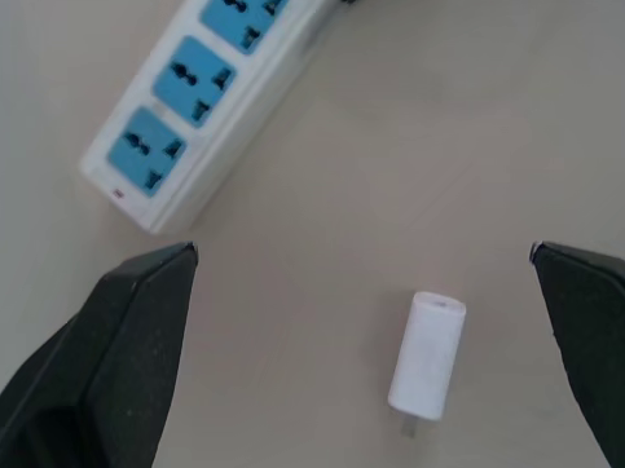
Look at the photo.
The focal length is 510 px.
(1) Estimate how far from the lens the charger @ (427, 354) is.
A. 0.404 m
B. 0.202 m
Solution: B
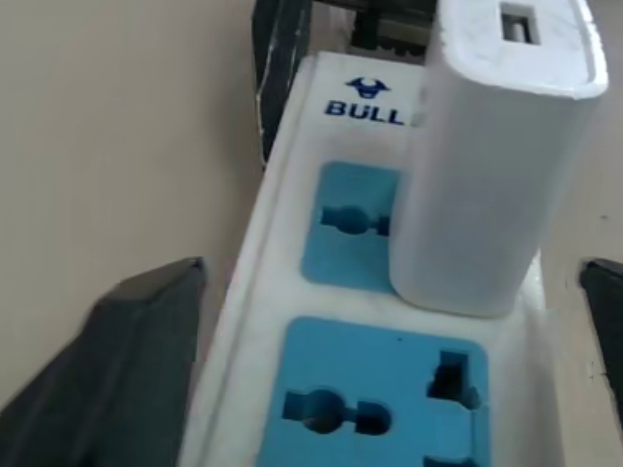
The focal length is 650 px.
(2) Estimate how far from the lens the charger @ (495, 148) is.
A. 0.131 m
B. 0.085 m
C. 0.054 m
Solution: B
